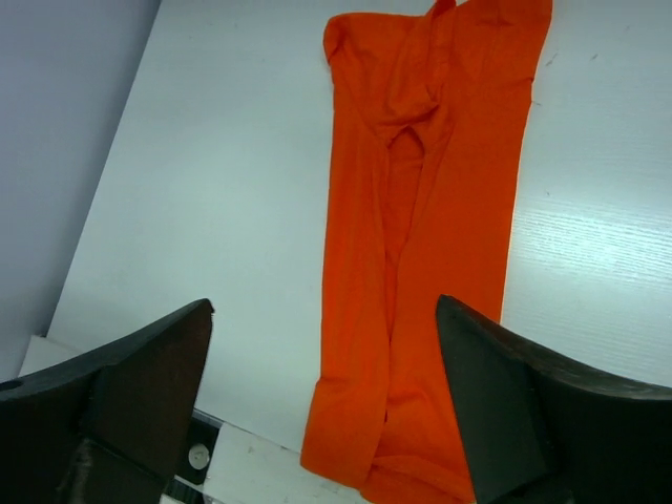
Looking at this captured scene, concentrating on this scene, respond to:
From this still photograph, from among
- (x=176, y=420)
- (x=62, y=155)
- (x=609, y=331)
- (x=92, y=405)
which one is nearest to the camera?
(x=92, y=405)

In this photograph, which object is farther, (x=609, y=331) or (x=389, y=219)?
(x=389, y=219)

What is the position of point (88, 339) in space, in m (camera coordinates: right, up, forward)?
(-0.377, -0.128, 0.622)

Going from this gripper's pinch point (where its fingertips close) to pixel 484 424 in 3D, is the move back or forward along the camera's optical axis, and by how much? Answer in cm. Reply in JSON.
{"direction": "back", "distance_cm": 4.9}

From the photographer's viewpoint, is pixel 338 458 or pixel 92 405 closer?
pixel 92 405

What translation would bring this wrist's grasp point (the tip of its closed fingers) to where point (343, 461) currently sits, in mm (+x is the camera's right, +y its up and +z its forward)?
(11, -192, 272)

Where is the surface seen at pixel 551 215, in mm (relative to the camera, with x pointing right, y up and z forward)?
(227, 41, 437)

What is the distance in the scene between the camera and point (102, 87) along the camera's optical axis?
2.275 ft

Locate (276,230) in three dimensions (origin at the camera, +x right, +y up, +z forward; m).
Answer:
(-0.081, 0.032, 0.548)

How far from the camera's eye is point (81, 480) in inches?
2.89

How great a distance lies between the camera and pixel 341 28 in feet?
1.801

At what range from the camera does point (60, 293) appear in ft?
2.288

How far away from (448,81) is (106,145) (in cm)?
58.5

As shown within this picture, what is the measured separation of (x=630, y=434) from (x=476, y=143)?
1.517ft

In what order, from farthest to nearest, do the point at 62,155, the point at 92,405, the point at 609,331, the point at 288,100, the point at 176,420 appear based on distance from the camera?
1. the point at 62,155
2. the point at 288,100
3. the point at 609,331
4. the point at 176,420
5. the point at 92,405

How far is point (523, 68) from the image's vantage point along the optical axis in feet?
1.535

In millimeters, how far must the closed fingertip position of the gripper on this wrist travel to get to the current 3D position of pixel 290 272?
383

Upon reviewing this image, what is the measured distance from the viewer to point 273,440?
490 millimetres

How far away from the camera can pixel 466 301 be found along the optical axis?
44.4 centimetres

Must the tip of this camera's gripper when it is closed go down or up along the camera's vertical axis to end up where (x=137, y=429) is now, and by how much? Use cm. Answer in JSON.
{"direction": "down", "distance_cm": 2.0}

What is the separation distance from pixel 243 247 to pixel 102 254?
25.9cm

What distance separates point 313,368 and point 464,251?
220 millimetres

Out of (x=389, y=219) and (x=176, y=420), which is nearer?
(x=176, y=420)

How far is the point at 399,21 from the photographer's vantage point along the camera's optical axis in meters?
0.528

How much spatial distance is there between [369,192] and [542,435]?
446 millimetres

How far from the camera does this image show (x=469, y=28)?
49.4 centimetres

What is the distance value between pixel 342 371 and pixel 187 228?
12.23 inches
